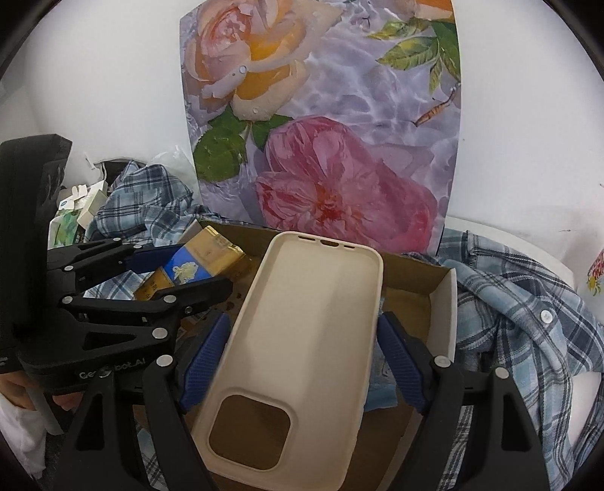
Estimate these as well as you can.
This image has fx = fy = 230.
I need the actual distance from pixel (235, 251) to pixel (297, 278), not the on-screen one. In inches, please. The distance is about 2.0 inches.
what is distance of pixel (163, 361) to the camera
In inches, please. It's roughly 2.6 inches from the lens.
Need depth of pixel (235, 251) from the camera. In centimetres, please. Looks like 15.3 centimetres.
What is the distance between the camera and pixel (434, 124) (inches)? Maybe 4.8 inches.
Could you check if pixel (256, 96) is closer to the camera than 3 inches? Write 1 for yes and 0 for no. 0
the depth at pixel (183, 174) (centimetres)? That's 35.4 centimetres.
